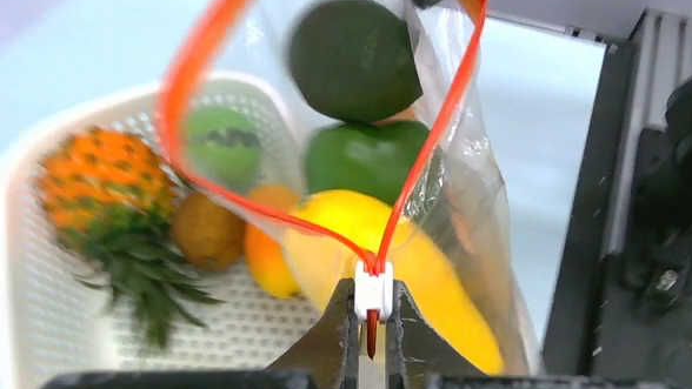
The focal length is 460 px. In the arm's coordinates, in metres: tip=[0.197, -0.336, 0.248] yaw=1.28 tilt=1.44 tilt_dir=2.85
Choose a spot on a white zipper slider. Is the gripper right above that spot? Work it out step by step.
White zipper slider: pixel (373, 287)
Where the gripper would land: (374, 291)
Gap right in the image ≈ 0.000 m
Gap up in the image ≈ -0.010 m
Image right, in the arm's axes = (cos(yaw), sin(yaw)) = (cos(1.28), sin(1.28)) = (0.287, 0.958)
Image up, in the arm's axes = (-sin(yaw), cos(yaw)) = (-0.958, 0.287)
Move = gap right × image right + gap up × image up = 0.000 × (0.287, 0.958) + (-0.010) × (-0.958, 0.287) = (0.010, -0.003) m
New position = tip + move = (0.197, -0.336) + (0.010, -0.003) = (0.207, -0.339) m
Length of the move = √(0.010² + (-0.003)²) = 0.010 m
Lined up (within 0.02 m)? 0.010 < 0.02, so yes
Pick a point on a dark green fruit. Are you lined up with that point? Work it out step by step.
Dark green fruit: pixel (354, 58)
Where the gripper would land: (374, 291)
Gap right in the image ≈ -0.010 m
Gap up in the image ≈ 0.122 m
Image right, in the arm's axes = (cos(yaw), sin(yaw)) = (cos(1.28), sin(1.28)) = (0.287, 0.958)
Image up, in the arm's axes = (-sin(yaw), cos(yaw)) = (-0.958, 0.287)
Move = gap right × image right + gap up × image up = -0.010 × (0.287, 0.958) + 0.122 × (-0.958, 0.287) = (-0.120, 0.025) m
New position = tip + move = (0.197, -0.336) + (-0.120, 0.025) = (0.077, -0.311) m
Length of the move = √((-0.120)² + 0.025²) = 0.123 m
Lined up (within 0.02 m)? 0.123 ≥ 0.02, so no
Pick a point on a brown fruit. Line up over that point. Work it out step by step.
Brown fruit: pixel (210, 233)
Where the gripper would land: (374, 291)
Gap right in the image ≈ -0.133 m
Gap up in the image ≈ 0.130 m
Image right, in the arm's axes = (cos(yaw), sin(yaw)) = (cos(1.28), sin(1.28)) = (0.287, 0.958)
Image up, in the arm's axes = (-sin(yaw), cos(yaw)) = (-0.958, 0.287)
Move = gap right × image right + gap up × image up = -0.133 × (0.287, 0.958) + 0.130 × (-0.958, 0.287) = (-0.163, -0.090) m
New position = tip + move = (0.197, -0.336) + (-0.163, -0.090) = (0.034, -0.426) m
Length of the move = √((-0.163)² + (-0.090)²) = 0.186 m
Already lined up (within 0.02 m)? 0.186 ≥ 0.02, so no
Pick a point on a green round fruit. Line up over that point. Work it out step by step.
Green round fruit: pixel (225, 141)
Where the gripper would land: (374, 291)
Gap right in the image ≈ -0.132 m
Gap up in the image ≈ 0.215 m
Image right, in the arm's axes = (cos(yaw), sin(yaw)) = (cos(1.28), sin(1.28)) = (0.287, 0.958)
Image up, in the arm's axes = (-sin(yaw), cos(yaw)) = (-0.958, 0.287)
Move = gap right × image right + gap up × image up = -0.132 × (0.287, 0.958) + 0.215 × (-0.958, 0.287) = (-0.244, -0.065) m
New position = tip + move = (0.197, -0.336) + (-0.244, -0.065) = (-0.047, -0.401) m
Length of the move = √((-0.244)² + (-0.065)²) = 0.253 m
Already lined up (within 0.02 m)? 0.253 ≥ 0.02, so no
